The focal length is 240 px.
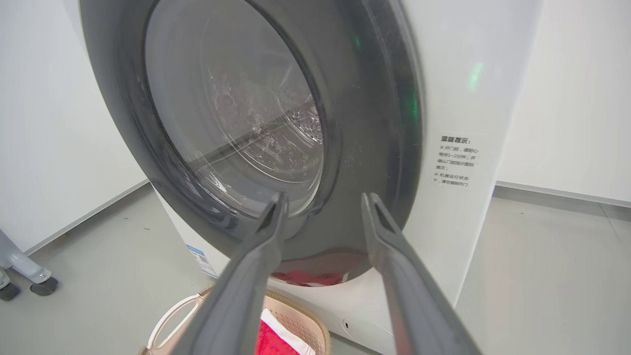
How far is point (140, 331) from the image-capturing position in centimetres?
56.5

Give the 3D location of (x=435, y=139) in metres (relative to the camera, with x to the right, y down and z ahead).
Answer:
(0.100, -0.045, 0.202)

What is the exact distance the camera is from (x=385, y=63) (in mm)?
149

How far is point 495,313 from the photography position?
1.693 feet

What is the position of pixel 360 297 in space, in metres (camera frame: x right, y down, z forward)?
(0.069, 0.162, 0.373)

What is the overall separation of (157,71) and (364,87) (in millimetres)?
301

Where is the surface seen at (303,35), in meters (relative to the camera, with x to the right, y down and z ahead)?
(-0.008, -0.110, 0.169)

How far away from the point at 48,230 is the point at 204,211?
0.882m

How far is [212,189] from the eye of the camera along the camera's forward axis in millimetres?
403

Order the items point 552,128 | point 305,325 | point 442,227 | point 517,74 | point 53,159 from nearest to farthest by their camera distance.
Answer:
point 517,74
point 442,227
point 305,325
point 552,128
point 53,159

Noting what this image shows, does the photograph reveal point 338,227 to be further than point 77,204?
No

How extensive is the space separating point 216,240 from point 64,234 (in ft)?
3.208

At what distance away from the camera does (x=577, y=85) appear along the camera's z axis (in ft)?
1.811

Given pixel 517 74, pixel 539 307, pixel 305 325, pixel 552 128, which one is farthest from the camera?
pixel 552 128

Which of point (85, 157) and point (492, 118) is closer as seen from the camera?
point (492, 118)

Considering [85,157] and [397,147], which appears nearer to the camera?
[397,147]

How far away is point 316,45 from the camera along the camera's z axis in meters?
0.168

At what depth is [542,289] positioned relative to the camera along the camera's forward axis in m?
0.545

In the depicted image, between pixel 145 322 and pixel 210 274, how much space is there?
18.9cm

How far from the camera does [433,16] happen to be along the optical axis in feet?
0.527

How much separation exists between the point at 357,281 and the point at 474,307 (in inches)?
14.51

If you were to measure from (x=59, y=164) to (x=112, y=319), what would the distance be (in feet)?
1.956

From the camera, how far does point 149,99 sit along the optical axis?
13.60 inches
